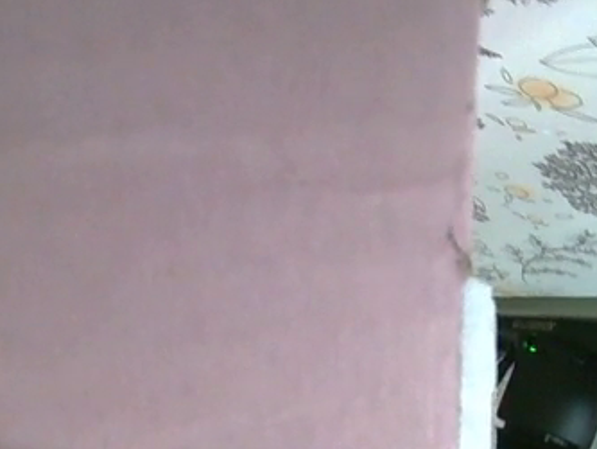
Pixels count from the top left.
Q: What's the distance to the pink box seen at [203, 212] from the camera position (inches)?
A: 1.9 in
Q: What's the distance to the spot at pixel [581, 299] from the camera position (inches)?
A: 15.3 in
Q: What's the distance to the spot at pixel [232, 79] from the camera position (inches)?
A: 1.9 in
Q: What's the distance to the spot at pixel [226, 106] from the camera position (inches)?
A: 1.9 in
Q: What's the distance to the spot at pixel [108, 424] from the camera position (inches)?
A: 1.9 in
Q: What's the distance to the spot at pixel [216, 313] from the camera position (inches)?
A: 1.9 in
